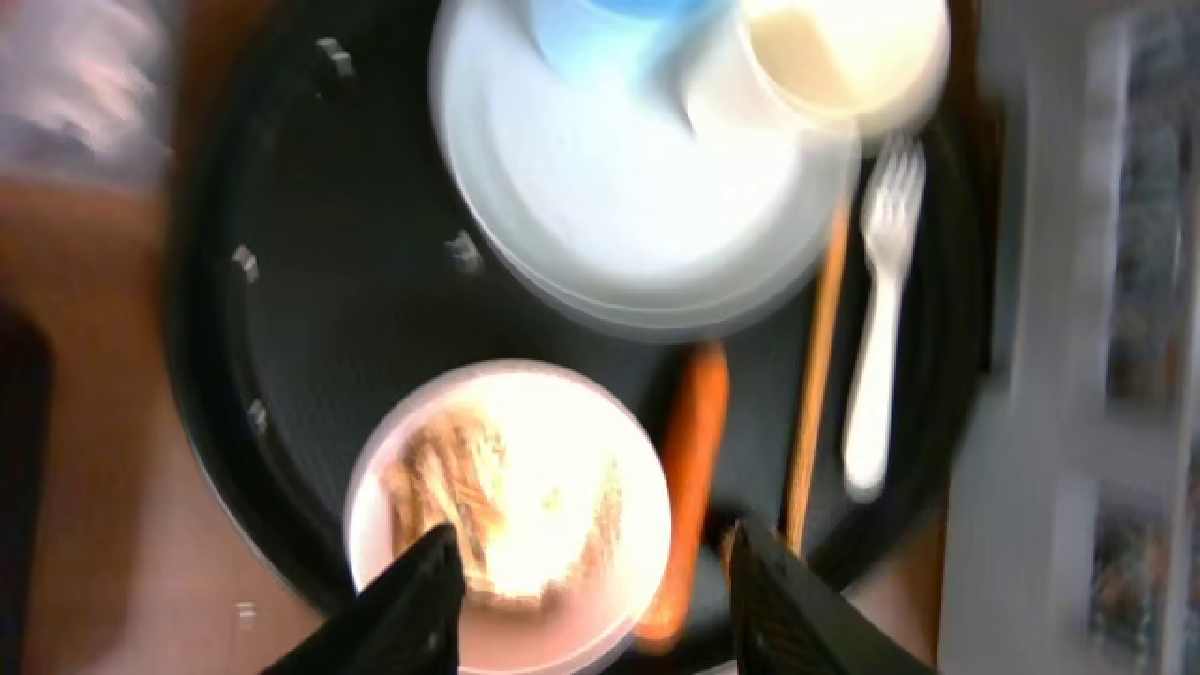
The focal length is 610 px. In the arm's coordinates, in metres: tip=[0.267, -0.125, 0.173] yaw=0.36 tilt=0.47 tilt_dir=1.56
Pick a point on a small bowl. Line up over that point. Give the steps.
Small bowl: pixel (527, 392)
Going straight down, the gripper lands at: (530, 418)
Offset right in the picture ≈ -0.002 m
Offset up in the picture ≈ 0.010 m
Picture right, in the arm's axes = (cos(yaw), sin(yaw)) = (cos(0.36), sin(0.36)) = (0.936, 0.352)
Picture up, in the arm's axes = (-sin(yaw), cos(yaw)) = (-0.352, 0.936)
Move = offset right × picture right + offset up × picture up = -0.002 × (0.936, 0.352) + 0.010 × (-0.352, 0.936) = (-0.005, 0.009) m
Target = tip + move = (0.267, -0.125) + (-0.005, 0.009) = (0.262, -0.116) m
Length of the move = √((-0.005)² + 0.009²) = 0.010 m
Lined up before moving (within 0.02 m)? 0.010 < 0.02, so yes
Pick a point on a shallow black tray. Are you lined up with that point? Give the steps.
Shallow black tray: pixel (310, 330)
Going straight down, the gripper lands at: (530, 418)
Offset right in the picture ≈ -0.090 m
Offset up in the picture ≈ 0.033 m
Picture right, in the arm's axes = (cos(yaw), sin(yaw)) = (cos(0.36), sin(0.36)) = (0.936, 0.352)
Picture up, in the arm's axes = (-sin(yaw), cos(yaw)) = (-0.352, 0.936)
Move = offset right × picture right + offset up × picture up = -0.090 × (0.936, 0.352) + 0.033 × (-0.352, 0.936) = (-0.096, -0.001) m
Target = tip + move = (0.267, -0.125) + (-0.096, -0.001) = (0.171, -0.126) m
Length of the move = √((-0.096)² + (-0.001)²) = 0.096 m
Lined up (within 0.02 m)? 0.096 ≥ 0.02, so no
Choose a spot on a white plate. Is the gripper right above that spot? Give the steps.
White plate: pixel (660, 224)
Going straight down, the gripper lands at: (530, 418)
Offset right in the picture ≈ 0.062 m
Offset up in the picture ≈ 0.083 m
Picture right, in the arm's axes = (cos(yaw), sin(yaw)) = (cos(0.36), sin(0.36)) = (0.936, 0.352)
Picture up, in the arm's axes = (-sin(yaw), cos(yaw)) = (-0.352, 0.936)
Move = offset right × picture right + offset up × picture up = 0.062 × (0.936, 0.352) + 0.083 × (-0.352, 0.936) = (0.029, 0.100) m
Target = tip + move = (0.267, -0.125) + (0.029, 0.100) = (0.296, -0.025) m
Length of the move = √(0.029² + 0.100²) = 0.104 m
Lined up (within 0.02 m)? 0.104 ≥ 0.02, so no
